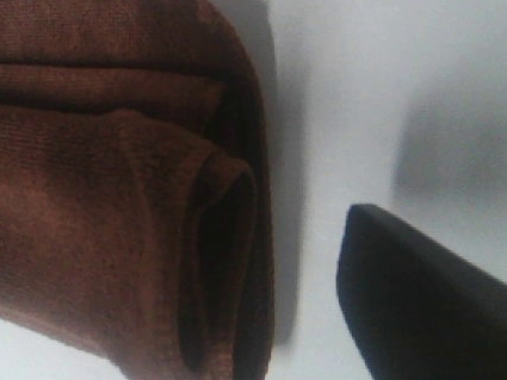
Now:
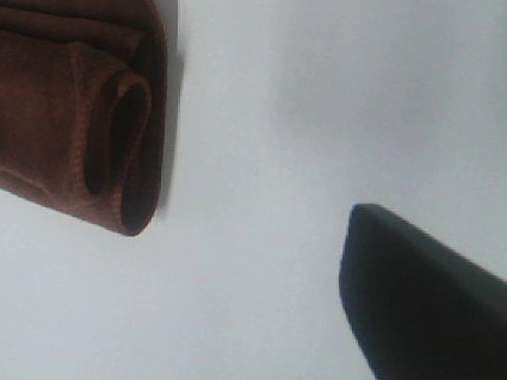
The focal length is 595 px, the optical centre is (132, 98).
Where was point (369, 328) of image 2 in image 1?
on the gripper
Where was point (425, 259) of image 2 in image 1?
on the gripper
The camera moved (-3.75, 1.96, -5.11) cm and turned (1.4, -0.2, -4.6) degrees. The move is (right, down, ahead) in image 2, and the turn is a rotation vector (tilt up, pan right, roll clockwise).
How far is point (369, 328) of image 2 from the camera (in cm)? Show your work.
Same point in image 1: it moves with the camera, so can't triangulate
Estimated depth ~ 11.0 cm
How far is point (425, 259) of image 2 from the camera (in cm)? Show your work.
Same point in image 1: it moves with the camera, so can't triangulate
Estimated depth ~ 9.4 cm
